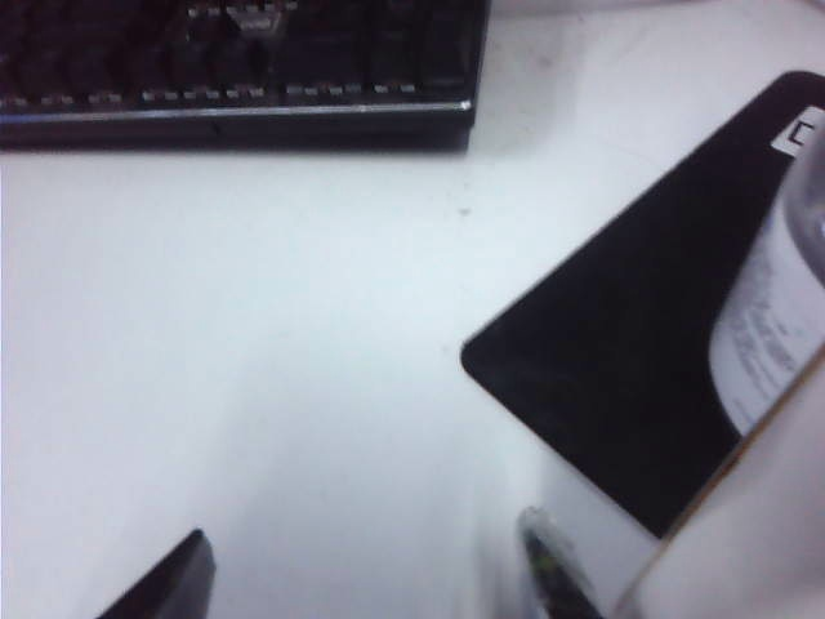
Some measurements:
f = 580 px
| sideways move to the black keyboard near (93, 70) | 13.2 centimetres left |
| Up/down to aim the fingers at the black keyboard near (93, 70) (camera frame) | up |
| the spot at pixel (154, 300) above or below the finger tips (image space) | above |
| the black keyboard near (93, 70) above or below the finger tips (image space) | above |
